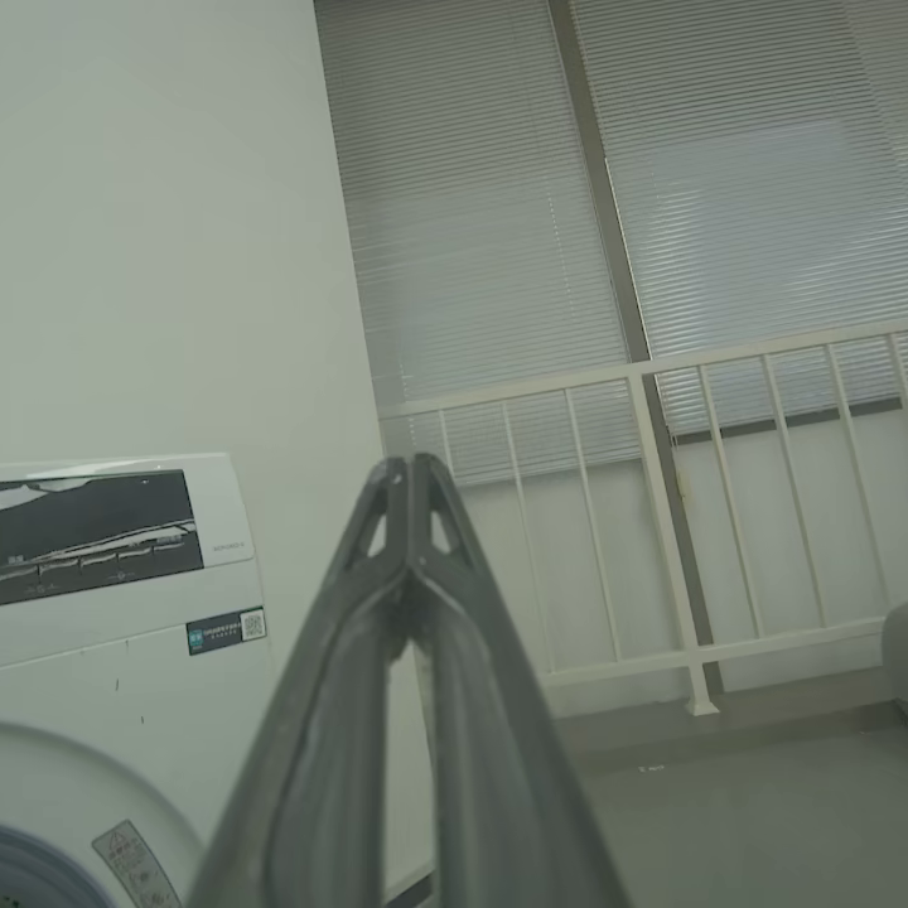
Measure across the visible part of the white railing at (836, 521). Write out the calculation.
True size ≈ 79.7 cm
Edges: (805, 334), (856, 636)
Apparent size = sqrt((856 - 805)^2 + (636 - 334)^2) = 306 px
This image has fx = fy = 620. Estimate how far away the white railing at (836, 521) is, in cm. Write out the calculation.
Distance = focal length * true size / apparent size = 620 * 79.7 / 306 = 161.5 cm
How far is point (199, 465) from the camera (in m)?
0.507
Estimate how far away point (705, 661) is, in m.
1.618
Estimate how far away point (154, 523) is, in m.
0.474
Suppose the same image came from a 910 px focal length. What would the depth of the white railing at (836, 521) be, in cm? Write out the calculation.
Distance = focal length * true size / apparent size = 910 * 79.7 / 306 = 237.0 cm
